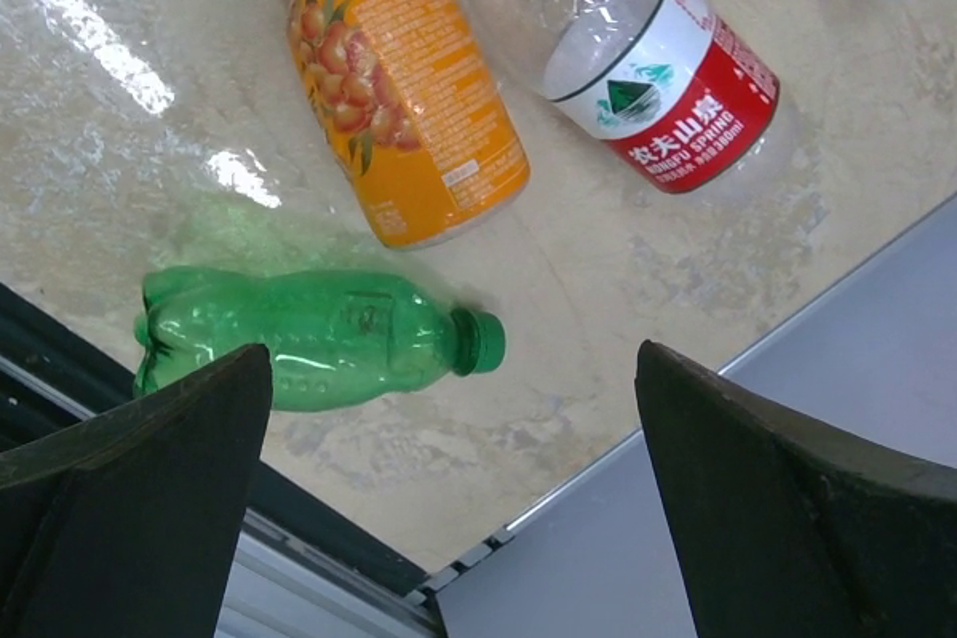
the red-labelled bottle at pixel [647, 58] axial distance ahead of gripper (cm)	11.2
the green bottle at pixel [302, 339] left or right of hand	left
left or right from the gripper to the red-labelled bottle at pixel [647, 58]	right
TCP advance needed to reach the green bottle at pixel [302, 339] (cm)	5.2
